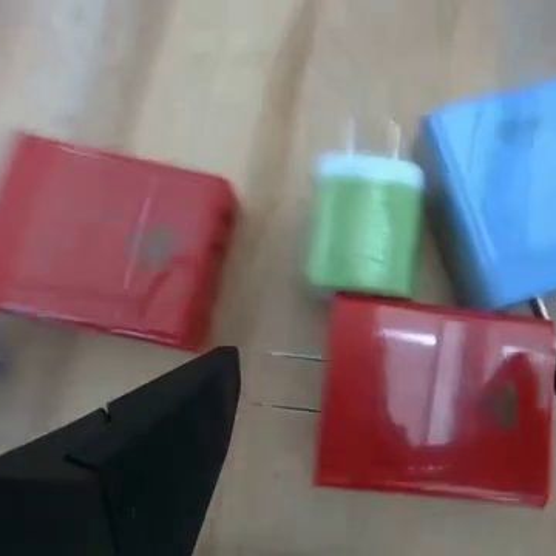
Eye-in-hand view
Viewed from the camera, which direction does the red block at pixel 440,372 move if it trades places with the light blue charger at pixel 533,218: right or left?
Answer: right
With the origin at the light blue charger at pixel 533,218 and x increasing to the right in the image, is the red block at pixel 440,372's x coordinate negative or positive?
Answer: negative
